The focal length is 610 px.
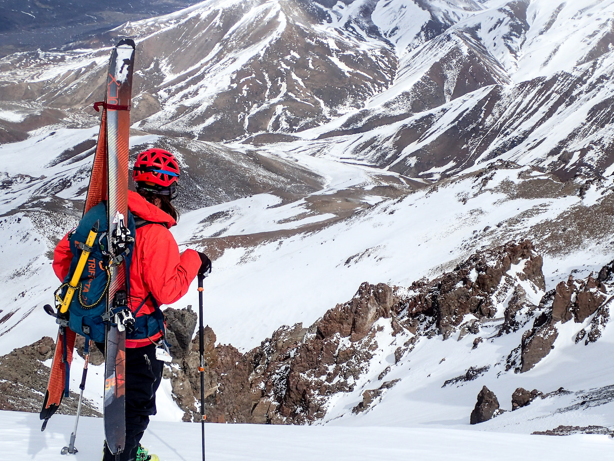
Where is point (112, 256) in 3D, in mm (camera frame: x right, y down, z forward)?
(-1425, 195, 4519)

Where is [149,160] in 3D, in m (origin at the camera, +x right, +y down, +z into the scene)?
(-1.28, -0.56, 5.00)

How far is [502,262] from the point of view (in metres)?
22.0

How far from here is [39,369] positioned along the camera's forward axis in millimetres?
17567

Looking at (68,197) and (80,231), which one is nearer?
(80,231)

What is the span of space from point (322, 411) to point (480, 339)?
5748 mm

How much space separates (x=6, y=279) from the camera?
4819 centimetres

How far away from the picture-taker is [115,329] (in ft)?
15.1

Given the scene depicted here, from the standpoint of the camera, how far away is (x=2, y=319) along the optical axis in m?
38.3

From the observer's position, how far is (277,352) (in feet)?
80.7

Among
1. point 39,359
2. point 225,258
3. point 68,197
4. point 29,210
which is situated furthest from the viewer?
point 68,197

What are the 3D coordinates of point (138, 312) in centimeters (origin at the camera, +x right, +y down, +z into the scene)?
(-131, 64, 476)

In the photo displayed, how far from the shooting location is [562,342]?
15250 millimetres

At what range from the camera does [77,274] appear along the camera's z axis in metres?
4.65

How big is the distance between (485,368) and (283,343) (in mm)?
10174

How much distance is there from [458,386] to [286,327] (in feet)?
38.7

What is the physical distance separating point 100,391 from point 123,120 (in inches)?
557

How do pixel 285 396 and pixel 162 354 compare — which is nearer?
pixel 162 354

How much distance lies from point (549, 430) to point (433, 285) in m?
15.5

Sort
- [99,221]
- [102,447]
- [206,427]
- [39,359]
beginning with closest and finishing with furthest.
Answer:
[99,221] < [102,447] < [206,427] < [39,359]

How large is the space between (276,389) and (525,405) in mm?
11583

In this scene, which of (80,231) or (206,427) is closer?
(80,231)

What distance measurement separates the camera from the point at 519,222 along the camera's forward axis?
33.0 metres
